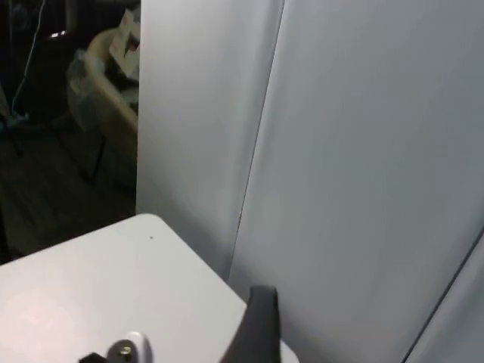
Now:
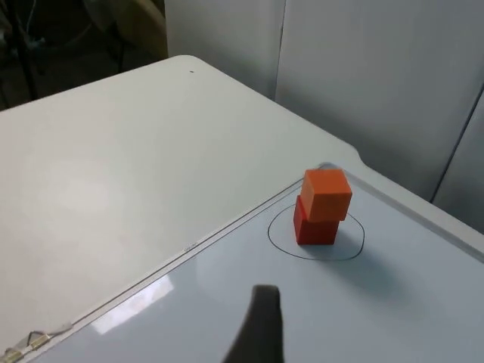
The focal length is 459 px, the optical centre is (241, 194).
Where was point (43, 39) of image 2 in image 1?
[27, 115]
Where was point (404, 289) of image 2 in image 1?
out of view
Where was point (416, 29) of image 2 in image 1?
[356, 270]
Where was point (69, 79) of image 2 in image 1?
[47, 162]
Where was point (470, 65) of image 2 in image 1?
[403, 319]
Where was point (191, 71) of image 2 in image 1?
[151, 237]
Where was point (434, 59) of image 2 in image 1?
[372, 300]
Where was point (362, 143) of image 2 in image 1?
[307, 342]
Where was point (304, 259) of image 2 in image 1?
out of view
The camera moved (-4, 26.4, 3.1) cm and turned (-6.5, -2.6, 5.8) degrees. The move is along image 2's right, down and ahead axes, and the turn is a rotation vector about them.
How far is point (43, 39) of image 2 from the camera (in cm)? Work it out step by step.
Same point in image 1: (27, 115)
Lens distortion: small
With the camera's turn undone = (27, 115) rotated by (6.5, 2.6, -5.8) degrees = (38, 84)
Disparity in y = 84 - 39 = 45 px
Pixels from centre = 84 - 194 = -110 px
Depth = (focal length × move down - pixels from centre × move ahead) / disparity = (459 × 26.4 - (-110) × 3.1) / 45 = (12117.6 - (-341)) / 45 = 12458.6 / 45 = 276.9 cm
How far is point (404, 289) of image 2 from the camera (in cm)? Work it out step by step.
Same point in image 1: out of view, so can't triangulate
Depth ≈ 58.8 cm
